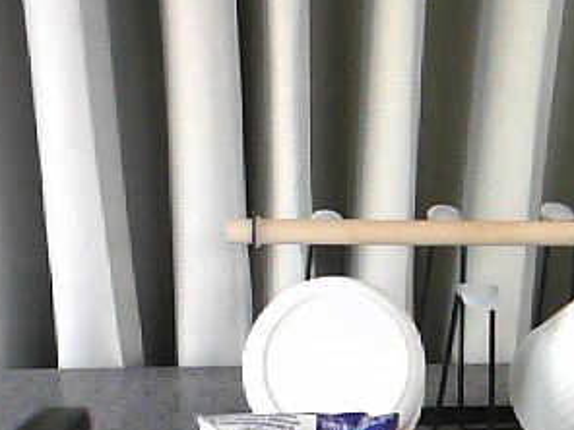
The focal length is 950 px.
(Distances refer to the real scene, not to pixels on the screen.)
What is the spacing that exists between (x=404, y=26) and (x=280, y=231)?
0.168 metres

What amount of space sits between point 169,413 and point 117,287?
9.3 cm

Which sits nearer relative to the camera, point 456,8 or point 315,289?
point 315,289

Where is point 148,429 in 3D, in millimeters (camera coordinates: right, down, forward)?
(-88, 138, 627)

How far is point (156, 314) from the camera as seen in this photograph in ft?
2.298

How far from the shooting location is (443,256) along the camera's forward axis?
64.0 centimetres

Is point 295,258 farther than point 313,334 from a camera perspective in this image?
Yes

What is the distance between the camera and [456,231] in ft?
1.628

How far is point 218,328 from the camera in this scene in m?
0.681

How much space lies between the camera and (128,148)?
645mm

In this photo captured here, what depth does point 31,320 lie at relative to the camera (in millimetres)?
709

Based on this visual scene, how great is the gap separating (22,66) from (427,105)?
0.269m

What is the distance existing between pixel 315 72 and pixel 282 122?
0.136 ft

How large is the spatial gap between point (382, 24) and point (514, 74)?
0.093m

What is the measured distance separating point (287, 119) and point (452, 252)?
143mm

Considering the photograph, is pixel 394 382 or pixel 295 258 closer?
pixel 394 382

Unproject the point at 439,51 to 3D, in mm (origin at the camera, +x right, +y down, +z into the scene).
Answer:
(102, -110, 632)

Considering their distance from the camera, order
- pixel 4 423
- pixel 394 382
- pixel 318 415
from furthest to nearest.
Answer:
pixel 4 423, pixel 394 382, pixel 318 415

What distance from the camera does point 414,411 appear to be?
44.0 cm

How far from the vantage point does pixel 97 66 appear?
23.84 inches

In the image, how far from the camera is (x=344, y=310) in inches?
17.70

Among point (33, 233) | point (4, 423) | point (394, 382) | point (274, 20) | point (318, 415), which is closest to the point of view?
point (318, 415)

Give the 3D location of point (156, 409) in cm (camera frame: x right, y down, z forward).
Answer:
(-8.6, 12.9, 64.6)
